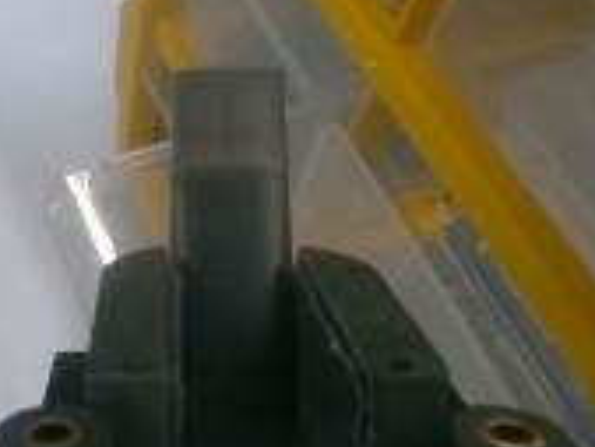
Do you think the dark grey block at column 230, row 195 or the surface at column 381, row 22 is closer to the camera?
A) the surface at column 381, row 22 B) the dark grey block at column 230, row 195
B
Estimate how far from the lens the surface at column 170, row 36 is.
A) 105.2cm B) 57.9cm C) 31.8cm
C
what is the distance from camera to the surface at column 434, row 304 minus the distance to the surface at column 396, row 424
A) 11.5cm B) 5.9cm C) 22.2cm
A
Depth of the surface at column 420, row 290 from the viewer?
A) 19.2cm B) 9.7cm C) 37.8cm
A
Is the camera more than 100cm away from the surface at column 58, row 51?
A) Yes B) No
B
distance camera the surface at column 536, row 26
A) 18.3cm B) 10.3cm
A
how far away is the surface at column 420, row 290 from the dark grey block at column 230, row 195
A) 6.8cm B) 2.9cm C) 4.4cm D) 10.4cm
D
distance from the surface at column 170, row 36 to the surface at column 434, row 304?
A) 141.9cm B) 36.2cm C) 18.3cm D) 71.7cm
C
